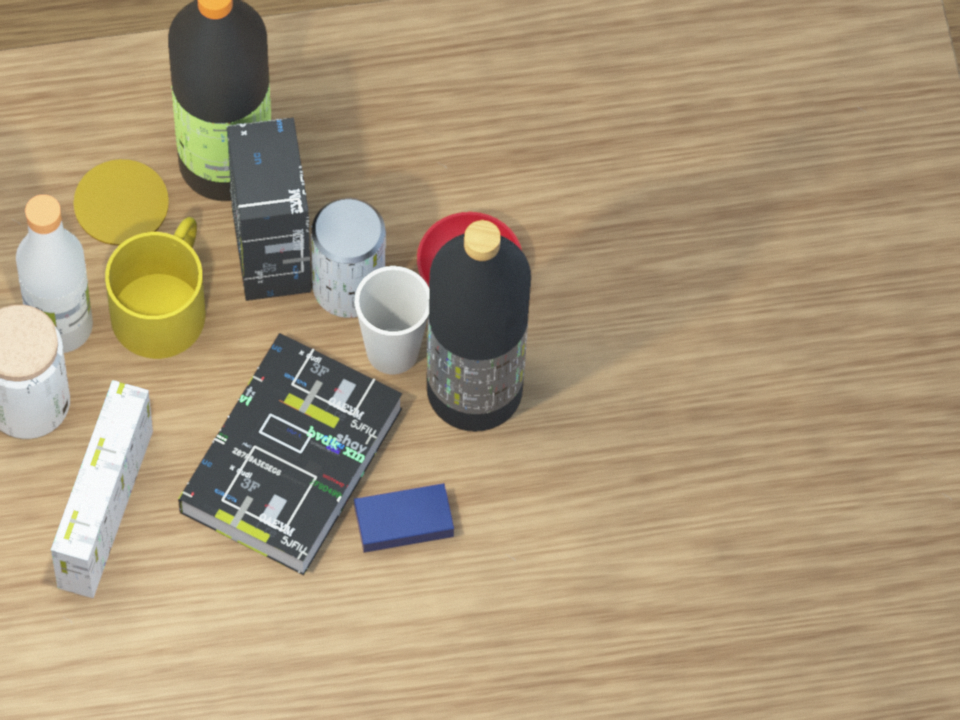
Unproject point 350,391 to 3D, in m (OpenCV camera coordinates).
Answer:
(-0.117, 0.028, 3.974)

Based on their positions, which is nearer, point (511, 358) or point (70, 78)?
point (511, 358)

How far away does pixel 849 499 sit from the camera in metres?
3.978

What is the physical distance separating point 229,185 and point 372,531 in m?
0.364

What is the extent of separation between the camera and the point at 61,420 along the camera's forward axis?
3982 millimetres

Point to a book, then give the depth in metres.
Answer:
(290, 453), 3.947 metres

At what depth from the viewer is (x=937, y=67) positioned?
13.663 ft

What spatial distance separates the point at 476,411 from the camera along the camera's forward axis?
12.979 ft

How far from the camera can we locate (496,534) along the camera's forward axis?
12.980 feet

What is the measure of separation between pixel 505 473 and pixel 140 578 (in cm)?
34.2

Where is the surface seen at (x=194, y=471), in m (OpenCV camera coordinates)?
(-0.257, 0.100, 3.975)

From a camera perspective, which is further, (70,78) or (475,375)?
(70,78)

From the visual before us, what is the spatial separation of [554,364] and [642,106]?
28.0cm

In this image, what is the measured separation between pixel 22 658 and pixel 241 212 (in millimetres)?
438

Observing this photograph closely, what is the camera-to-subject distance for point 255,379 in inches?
156.57

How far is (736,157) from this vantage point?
412.0 centimetres

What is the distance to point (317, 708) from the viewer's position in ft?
12.742
